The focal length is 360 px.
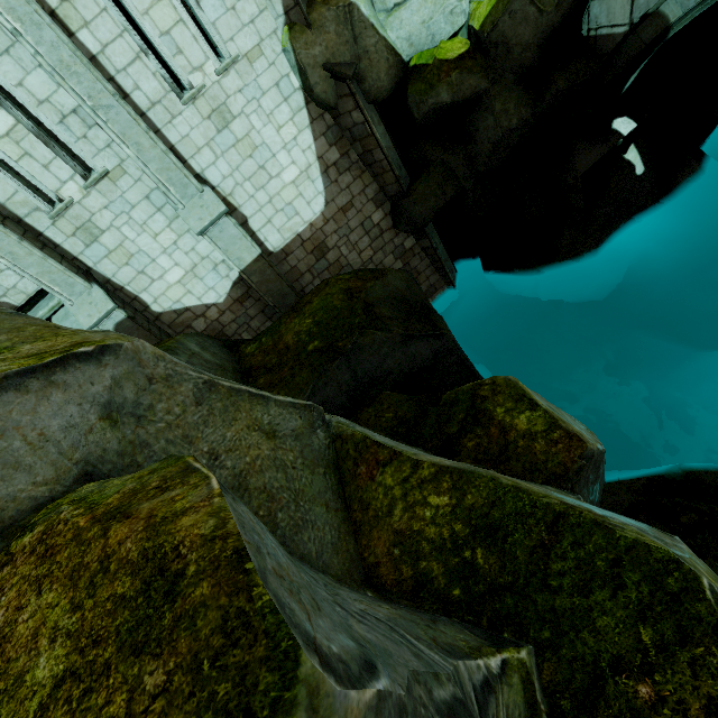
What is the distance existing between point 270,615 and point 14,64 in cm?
912

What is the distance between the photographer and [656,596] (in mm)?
1701

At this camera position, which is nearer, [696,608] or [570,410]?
[696,608]

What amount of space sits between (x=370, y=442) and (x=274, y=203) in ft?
25.0

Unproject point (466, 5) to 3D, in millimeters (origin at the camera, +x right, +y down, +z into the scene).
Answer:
(2069, -6836, 6934)

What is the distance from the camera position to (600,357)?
36.5 ft

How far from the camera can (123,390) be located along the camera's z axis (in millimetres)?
2422

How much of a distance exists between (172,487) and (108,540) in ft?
0.89

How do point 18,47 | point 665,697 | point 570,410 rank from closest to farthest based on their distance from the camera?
point 665,697, point 18,47, point 570,410

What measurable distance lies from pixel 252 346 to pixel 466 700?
7.90 metres

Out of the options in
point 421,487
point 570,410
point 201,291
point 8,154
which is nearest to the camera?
point 421,487

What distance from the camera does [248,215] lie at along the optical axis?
342 inches

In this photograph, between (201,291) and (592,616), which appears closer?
(592,616)

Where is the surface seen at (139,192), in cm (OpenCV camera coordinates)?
(-463, -351, 757)

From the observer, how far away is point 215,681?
3.06 feet

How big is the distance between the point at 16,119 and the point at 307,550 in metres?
8.62

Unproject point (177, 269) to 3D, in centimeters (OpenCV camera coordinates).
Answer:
(-434, -214, 859)

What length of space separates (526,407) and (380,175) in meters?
7.46

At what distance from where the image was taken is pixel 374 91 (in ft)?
26.9

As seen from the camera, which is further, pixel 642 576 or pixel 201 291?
pixel 201 291

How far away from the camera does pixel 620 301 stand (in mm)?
11727

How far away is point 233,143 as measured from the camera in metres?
7.89

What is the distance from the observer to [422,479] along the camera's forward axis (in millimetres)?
2627
